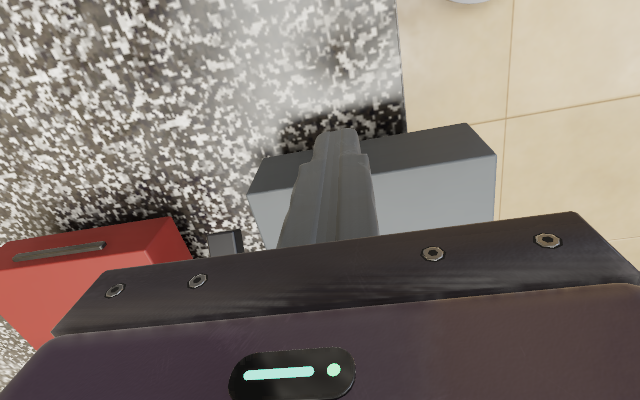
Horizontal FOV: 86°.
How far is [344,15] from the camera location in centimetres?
24.5

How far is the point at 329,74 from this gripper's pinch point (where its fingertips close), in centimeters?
11.0

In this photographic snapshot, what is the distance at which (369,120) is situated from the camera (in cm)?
28.4

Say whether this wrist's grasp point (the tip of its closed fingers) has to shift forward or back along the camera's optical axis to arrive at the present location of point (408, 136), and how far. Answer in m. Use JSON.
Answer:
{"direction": "forward", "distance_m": 0.070}

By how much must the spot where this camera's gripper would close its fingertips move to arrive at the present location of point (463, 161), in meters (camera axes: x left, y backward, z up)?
(-0.076, -0.024, -0.003)

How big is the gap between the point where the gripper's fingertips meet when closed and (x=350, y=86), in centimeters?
10.9

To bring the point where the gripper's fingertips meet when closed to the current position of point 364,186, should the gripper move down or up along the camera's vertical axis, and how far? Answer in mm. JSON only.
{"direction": "down", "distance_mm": 21}

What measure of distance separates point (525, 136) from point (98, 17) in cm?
128.6

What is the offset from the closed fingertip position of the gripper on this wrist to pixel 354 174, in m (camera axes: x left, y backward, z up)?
(-0.002, 0.056, -0.017)

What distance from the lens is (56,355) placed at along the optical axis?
6.4cm

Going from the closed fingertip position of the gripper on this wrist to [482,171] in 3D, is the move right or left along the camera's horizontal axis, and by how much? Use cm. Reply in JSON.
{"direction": "right", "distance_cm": 8.9}

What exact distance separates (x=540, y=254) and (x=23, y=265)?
14.81 inches

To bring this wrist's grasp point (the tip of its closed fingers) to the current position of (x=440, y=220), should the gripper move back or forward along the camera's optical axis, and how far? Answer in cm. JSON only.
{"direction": "forward", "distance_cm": 4.7}

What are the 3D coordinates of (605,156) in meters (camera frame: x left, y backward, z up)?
(-1.009, -1.213, 0.154)

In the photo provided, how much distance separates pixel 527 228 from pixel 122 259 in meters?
0.295

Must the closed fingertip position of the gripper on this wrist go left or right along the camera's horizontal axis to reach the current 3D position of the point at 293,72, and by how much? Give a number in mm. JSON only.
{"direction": "left", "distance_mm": 31}

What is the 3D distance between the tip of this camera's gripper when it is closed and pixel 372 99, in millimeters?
111

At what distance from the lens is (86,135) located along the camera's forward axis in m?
0.305

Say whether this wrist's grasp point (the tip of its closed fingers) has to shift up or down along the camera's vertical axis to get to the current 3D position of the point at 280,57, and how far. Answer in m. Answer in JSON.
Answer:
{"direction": "up", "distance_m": 0.083}

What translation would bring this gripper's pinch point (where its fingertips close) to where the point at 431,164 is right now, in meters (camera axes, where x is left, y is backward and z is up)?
(-0.058, -0.027, -0.004)
